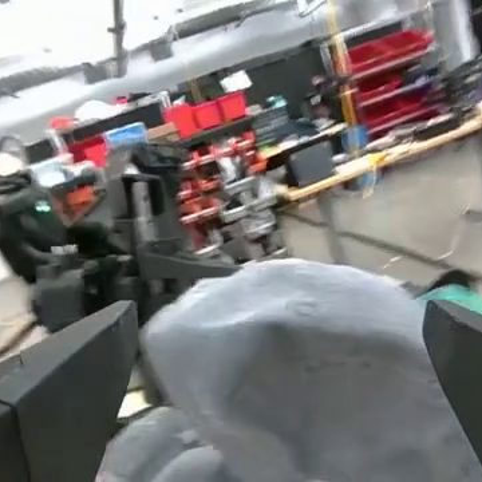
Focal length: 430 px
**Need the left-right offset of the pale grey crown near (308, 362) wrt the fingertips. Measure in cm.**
1.8 cm to the right.

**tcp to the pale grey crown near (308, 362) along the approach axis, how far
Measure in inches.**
The pale grey crown near (308, 362): 1.9 in.

